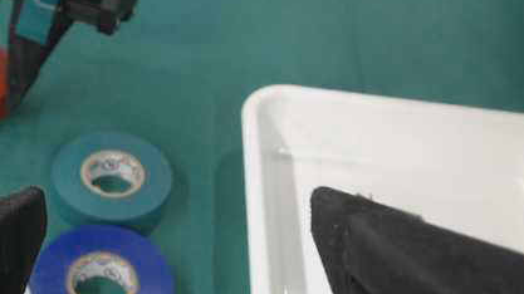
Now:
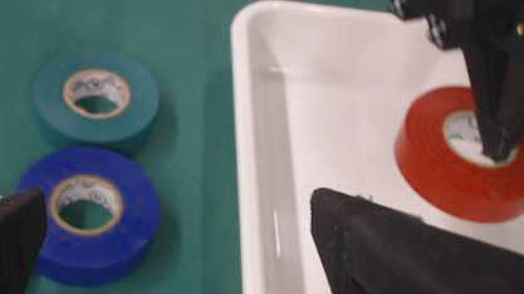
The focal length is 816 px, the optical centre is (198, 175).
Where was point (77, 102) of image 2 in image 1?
[94, 181]
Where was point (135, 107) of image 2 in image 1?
[149, 187]
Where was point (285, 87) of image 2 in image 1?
[294, 168]
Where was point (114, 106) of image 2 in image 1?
[129, 185]
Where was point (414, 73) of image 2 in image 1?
[419, 155]
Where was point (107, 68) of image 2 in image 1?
[123, 149]
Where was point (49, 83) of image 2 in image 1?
[68, 163]
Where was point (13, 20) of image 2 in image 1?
[33, 104]
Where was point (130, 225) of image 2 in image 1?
out of view
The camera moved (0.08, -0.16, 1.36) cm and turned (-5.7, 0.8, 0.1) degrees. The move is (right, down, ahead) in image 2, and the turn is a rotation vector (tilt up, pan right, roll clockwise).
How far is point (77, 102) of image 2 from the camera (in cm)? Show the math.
In image 1: (94, 181)
Lens distortion: small
Without the rotation = (94, 181) rotated by (5.7, -0.8, -0.1) degrees = (82, 100)
Parallax in x = 82 − 77 = 5 px, too small to triangulate
Depth by eye ≈ 46.2 cm
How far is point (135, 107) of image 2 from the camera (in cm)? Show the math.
In image 1: (149, 187)
Lens distortion: small
Without the rotation = (149, 187) rotated by (5.7, -0.8, -0.1) degrees = (137, 106)
Parallax in x = 137 − 135 = 2 px, too small to triangulate
Depth by eye ≈ 44.8 cm
